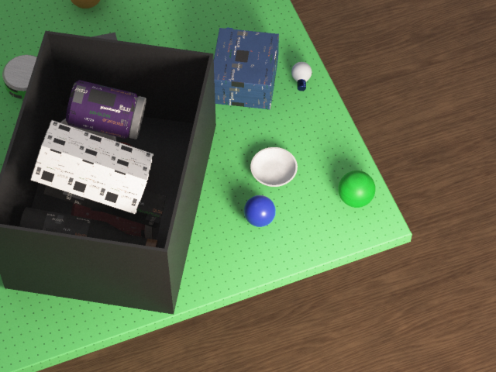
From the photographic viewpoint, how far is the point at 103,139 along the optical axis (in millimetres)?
2311

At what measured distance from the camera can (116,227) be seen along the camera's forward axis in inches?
93.49

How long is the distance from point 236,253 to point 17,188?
39.9 centimetres

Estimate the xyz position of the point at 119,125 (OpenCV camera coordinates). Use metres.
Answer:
(-0.219, -0.103, 2.362)

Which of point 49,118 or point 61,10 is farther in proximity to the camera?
point 61,10

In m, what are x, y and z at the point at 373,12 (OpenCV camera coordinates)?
(0.338, -0.465, 3.711)

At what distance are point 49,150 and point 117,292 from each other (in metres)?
0.28

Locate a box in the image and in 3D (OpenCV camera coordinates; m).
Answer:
(245,67), at (-0.005, -0.219, 2.561)

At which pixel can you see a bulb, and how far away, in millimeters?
(301, 74), 2608 millimeters

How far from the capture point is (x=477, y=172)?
11.292 ft

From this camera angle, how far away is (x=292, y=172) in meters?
2.52

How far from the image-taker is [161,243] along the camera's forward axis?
244.9 centimetres

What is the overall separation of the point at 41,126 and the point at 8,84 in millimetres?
167

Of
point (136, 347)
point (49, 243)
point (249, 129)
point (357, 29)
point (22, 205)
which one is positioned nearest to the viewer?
point (49, 243)

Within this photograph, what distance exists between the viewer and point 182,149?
8.382ft

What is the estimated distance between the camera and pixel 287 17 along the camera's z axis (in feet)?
8.93

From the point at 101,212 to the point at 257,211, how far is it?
0.899ft

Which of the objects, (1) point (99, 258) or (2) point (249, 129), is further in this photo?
(2) point (249, 129)

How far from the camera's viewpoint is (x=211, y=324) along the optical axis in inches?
126.84
